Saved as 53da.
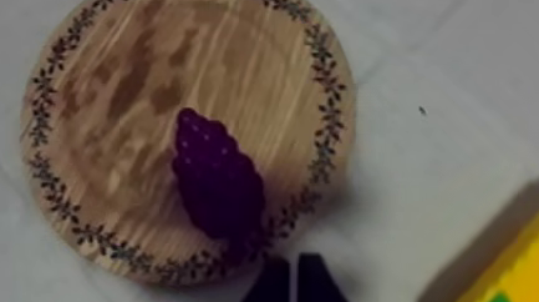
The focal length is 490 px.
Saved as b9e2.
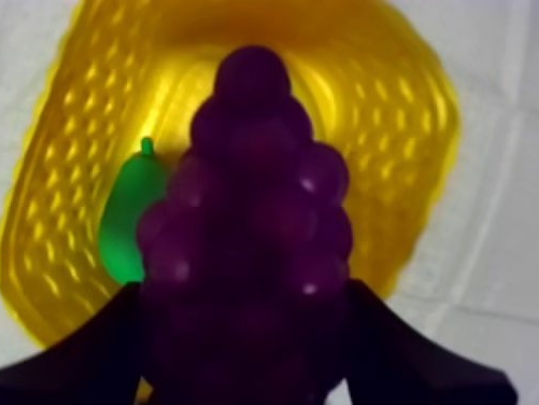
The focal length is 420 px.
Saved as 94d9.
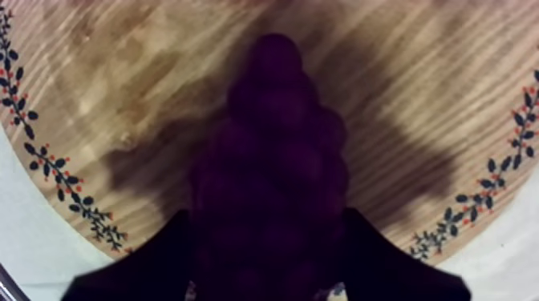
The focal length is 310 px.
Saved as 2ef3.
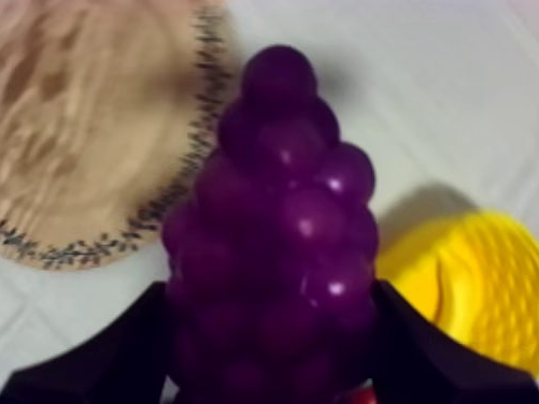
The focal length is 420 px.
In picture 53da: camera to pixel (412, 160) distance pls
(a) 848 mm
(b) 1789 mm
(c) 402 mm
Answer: (c) 402 mm
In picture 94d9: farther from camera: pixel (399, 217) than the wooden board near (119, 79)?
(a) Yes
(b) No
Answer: (a) Yes
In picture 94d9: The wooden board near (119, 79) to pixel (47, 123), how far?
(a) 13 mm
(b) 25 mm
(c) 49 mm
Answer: (c) 49 mm
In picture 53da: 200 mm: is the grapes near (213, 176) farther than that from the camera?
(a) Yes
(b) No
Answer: (a) Yes
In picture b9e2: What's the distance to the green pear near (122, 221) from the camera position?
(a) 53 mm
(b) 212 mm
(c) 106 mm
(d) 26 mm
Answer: (b) 212 mm
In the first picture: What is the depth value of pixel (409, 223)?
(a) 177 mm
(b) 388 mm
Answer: (b) 388 mm
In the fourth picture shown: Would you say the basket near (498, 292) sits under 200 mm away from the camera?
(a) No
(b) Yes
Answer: (a) No
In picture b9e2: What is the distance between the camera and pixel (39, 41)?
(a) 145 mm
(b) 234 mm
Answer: (b) 234 mm
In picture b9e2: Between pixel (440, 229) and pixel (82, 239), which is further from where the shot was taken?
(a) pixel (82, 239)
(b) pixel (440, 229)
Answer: (b) pixel (440, 229)
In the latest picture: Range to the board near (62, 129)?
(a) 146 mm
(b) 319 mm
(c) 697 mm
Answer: (b) 319 mm
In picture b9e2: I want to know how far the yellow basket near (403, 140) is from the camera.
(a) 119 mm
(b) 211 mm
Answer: (b) 211 mm
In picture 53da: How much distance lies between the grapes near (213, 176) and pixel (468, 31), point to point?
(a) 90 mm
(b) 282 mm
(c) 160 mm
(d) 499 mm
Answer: (b) 282 mm
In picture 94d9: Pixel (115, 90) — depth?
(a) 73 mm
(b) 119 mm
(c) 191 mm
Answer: (b) 119 mm
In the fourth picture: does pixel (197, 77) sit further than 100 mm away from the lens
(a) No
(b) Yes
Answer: (b) Yes
